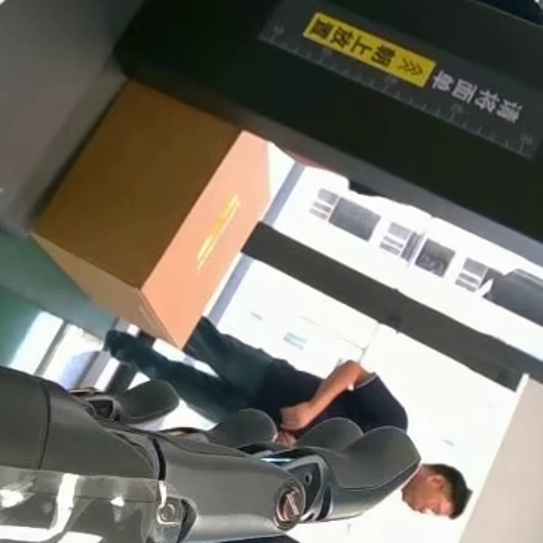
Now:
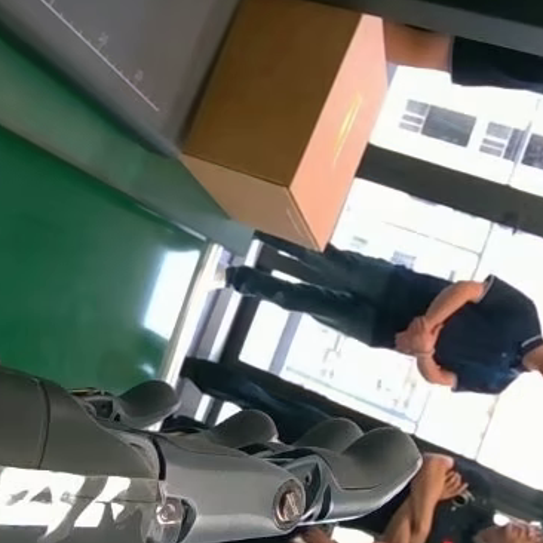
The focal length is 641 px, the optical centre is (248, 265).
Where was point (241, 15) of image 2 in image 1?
[117, 105]
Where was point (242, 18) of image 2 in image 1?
[118, 109]
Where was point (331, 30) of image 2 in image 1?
[209, 138]
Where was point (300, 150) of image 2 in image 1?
[159, 253]
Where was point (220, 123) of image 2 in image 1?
[79, 211]
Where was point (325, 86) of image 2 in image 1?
[195, 193]
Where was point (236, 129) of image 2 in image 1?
[95, 220]
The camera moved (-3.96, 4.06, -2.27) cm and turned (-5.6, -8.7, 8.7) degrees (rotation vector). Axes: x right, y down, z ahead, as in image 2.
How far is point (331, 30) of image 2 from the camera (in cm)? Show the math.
Match in image 1: (209, 138)
Lens distortion: small
With the camera's turn undone = (209, 138) rotated by (5.6, 8.7, -8.7) degrees = (282, 72)
Disparity in x = 282 − 331 = -49 px
Pixels from centre = 282 − 248 = 34 px
Depth = (focal length × move right − pixels from centre × move ahead) / disparity = (641 × (-3.96) − 34 × (-2.27)) / (-49) = (-2538.36 − (-77.18)) / (-49) = -2461.18 / (-49) = 50.2 cm
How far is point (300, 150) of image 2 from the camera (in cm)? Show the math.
Match in image 1: (159, 253)
Lens distortion: small
With the camera's turn undone = (159, 253) rotated by (5.6, 8.7, -8.7) degrees = (251, 197)
Disparity in x = 251 − 300 = -49 px
Pixels from centre = 251 − 248 = 3 px
Depth = (focal length × move right − pixels from centre × move ahead) / disparity = (641 × (-3.96) − 3 × (-2.27)) / (-49) = (-2538.36 − (-6.81)) / (-49) = -2531.55 / (-49) = 51.7 cm
